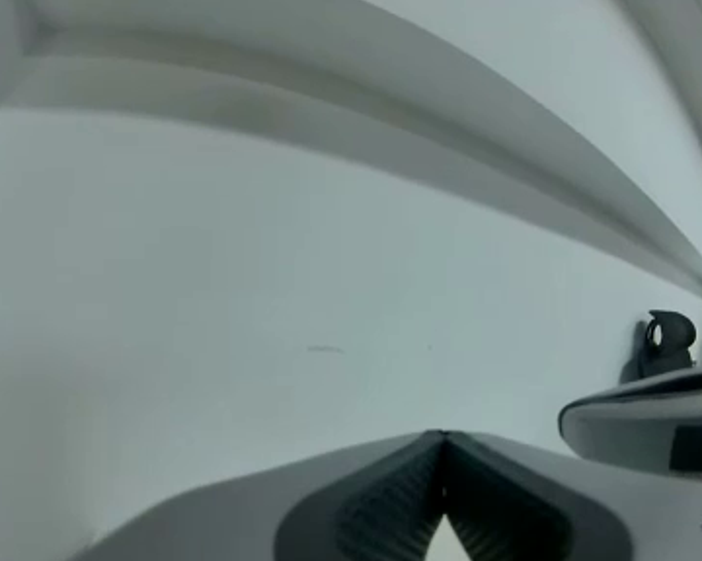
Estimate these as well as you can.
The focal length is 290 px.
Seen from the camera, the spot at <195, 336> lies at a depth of 36.2 centimetres.
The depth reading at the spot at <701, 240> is 76.2 centimetres.
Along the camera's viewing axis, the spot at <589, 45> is 50.6 centimetres out.
